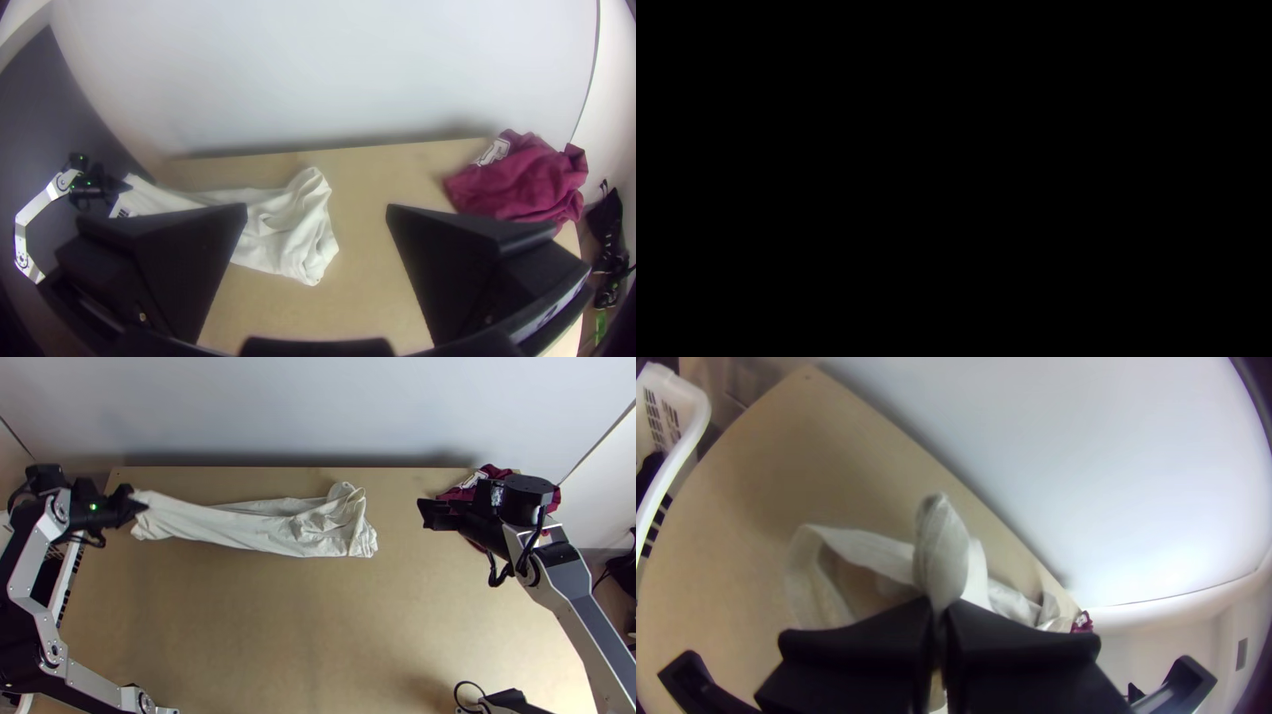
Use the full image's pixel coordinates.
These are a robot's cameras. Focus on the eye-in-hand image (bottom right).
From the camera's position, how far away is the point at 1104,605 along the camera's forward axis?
38.94 inches

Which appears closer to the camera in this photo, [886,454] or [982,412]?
[886,454]

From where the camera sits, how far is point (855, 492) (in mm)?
253

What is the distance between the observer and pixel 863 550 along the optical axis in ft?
0.71

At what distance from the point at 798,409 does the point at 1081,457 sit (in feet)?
1.60

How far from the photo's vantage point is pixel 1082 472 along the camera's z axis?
1.313ft

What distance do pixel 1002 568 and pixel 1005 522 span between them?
24.4 cm

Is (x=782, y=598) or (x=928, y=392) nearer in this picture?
(x=782, y=598)

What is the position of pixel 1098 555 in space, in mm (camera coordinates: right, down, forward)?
(540, 53, 635)

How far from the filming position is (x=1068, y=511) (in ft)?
1.69

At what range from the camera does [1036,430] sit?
356 mm

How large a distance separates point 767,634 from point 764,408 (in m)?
0.26

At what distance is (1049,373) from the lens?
0.838 feet

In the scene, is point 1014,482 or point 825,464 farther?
point 1014,482

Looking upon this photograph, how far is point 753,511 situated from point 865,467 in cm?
14.7

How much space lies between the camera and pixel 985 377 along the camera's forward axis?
299mm

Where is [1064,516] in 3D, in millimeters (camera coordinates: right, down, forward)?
(332, -63, 535)
